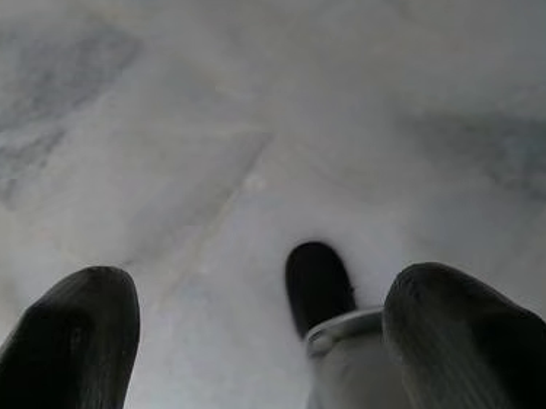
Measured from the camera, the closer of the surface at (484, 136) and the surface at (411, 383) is the surface at (411, 383).
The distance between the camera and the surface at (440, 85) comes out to 67.9 cm.
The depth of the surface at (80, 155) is 68.9 cm.
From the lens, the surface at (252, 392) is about 66.3 cm away.
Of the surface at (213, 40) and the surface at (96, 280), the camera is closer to the surface at (96, 280).
